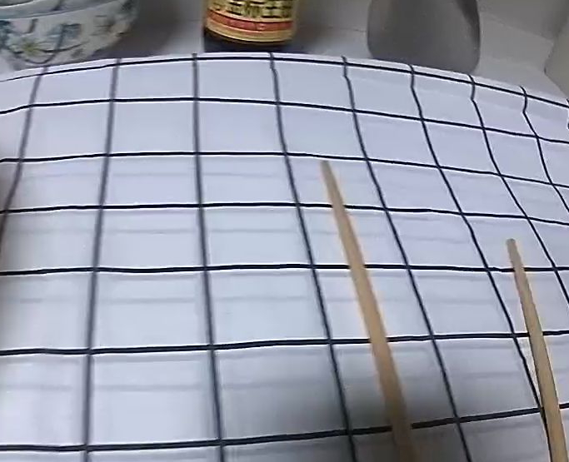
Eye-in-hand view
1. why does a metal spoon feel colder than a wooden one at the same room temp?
Metal conducts heat away from your hand faster than wood does.
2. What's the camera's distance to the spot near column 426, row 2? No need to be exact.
33 cm.
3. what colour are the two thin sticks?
They are a light wooden tan.
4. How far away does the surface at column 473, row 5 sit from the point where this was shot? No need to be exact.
I'd say 35 cm.
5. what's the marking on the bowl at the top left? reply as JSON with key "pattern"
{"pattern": "floral"}
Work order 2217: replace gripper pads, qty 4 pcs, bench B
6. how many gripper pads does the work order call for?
4 pcs
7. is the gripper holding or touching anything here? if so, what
can't tell, no gripper clearly visible
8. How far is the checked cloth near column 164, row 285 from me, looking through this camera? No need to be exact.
The checked cloth near column 164, row 285 sits about 21 cm away.
